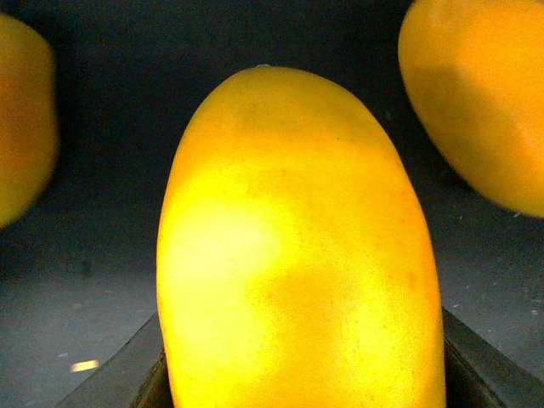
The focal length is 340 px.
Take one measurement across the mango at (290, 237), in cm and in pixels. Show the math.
True size ≈ 5.6 cm
Opposite edges: (157, 237), (429, 237)
Apparent size = 429 - 157 = 272 px
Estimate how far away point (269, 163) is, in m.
0.063
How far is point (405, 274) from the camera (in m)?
0.063
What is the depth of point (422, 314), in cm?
6.3
